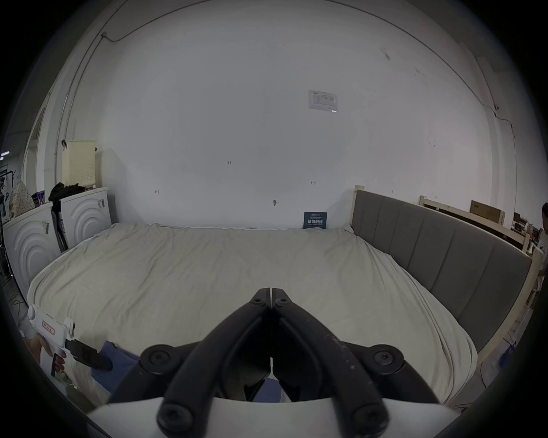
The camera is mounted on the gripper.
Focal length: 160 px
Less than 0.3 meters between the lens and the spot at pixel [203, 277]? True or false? False.
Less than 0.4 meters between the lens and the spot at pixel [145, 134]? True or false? False.
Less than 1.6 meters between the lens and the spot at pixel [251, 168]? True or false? True.
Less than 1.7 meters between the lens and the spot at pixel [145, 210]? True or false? True.
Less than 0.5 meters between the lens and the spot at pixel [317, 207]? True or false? False.
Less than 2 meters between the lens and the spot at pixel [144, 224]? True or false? True.
